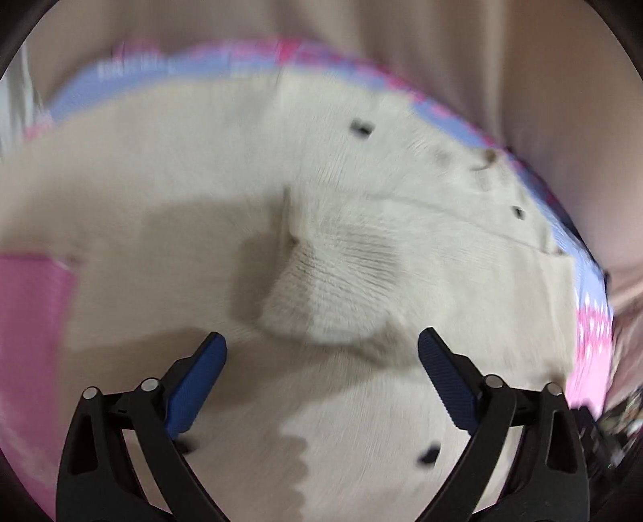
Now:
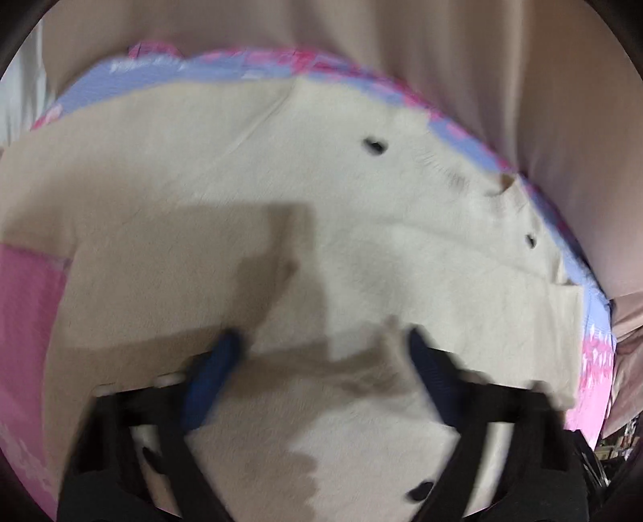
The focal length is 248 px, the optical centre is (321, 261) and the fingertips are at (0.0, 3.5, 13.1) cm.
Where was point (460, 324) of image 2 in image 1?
[453, 291]
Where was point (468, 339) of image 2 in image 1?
[462, 305]
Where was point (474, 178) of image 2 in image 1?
[458, 155]
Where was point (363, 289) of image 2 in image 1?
[358, 261]
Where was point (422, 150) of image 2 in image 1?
[407, 131]
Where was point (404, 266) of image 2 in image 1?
[395, 237]
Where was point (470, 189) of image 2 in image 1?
[455, 165]
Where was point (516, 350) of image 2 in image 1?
[510, 317]
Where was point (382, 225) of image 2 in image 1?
[372, 200]
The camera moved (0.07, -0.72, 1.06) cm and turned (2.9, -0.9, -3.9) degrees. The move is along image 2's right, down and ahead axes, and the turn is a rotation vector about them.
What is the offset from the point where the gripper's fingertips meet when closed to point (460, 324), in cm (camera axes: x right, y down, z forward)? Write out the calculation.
In image 1: (453, 291)
Lens distortion: too large to triangulate
Depth ~ 14.7 cm
Right of the camera ~ 9.6 cm
Down from the camera ~ 4.4 cm
Offset = (right, down, depth) - fingertips = (9.6, 4.4, 14.7) - (0.0, 3.5, 13.1) = (9.6, 0.9, 1.6) cm
Is that point where the fingertips would close? no
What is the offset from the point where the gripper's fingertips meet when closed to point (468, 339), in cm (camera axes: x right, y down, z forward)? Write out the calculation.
In image 1: (462, 305)
Lens distortion: too large to triangulate
Depth ~ 14.4 cm
Right of the camera ~ 10.2 cm
Down from the camera ~ 5.5 cm
Offset = (right, down, depth) - fingertips = (10.2, 5.5, 14.4) - (0.0, 3.5, 13.1) = (10.2, 2.0, 1.3) cm
Is that point where the fingertips would close? no
